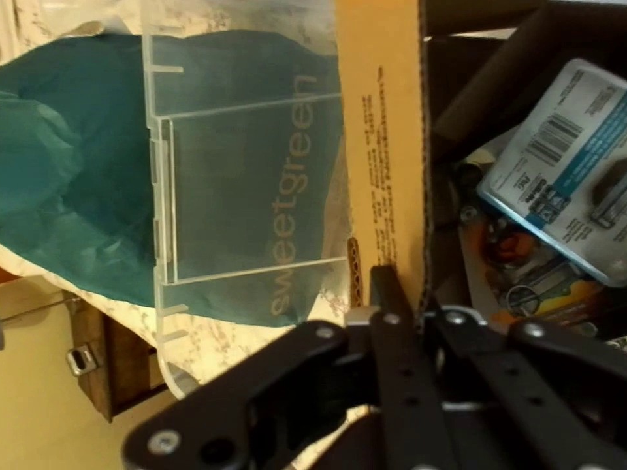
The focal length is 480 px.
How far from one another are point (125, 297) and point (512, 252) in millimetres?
390

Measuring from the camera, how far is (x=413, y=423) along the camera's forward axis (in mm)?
81

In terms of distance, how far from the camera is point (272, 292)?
0.578 metres

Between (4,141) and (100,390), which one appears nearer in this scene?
(4,141)

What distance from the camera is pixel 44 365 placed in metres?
2.123

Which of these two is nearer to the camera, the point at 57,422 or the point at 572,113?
the point at 572,113

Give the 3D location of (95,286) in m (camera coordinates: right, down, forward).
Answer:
(-0.228, 0.054, 0.500)

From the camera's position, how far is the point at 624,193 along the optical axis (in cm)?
30.0

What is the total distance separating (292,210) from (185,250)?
0.145 metres

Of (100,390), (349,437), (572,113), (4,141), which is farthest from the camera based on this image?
(100,390)

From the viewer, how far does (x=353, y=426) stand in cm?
9.2

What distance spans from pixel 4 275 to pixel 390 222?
82.86 inches

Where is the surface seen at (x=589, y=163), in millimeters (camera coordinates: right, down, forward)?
(176, -46, 307)

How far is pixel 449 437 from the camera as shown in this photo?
0.077 meters

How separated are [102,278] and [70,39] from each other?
22.9 cm

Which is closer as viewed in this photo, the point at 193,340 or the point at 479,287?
the point at 479,287

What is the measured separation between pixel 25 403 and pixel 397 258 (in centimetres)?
245.0

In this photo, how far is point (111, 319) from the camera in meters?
1.887

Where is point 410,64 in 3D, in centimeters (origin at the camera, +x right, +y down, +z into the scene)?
(2.7, -4.8, 13.6)

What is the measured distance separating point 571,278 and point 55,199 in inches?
16.67

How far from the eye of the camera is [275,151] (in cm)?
51.8

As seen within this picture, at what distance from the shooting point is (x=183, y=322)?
1.635 ft

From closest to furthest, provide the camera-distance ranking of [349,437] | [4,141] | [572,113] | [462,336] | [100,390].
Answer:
1. [349,437]
2. [462,336]
3. [572,113]
4. [4,141]
5. [100,390]
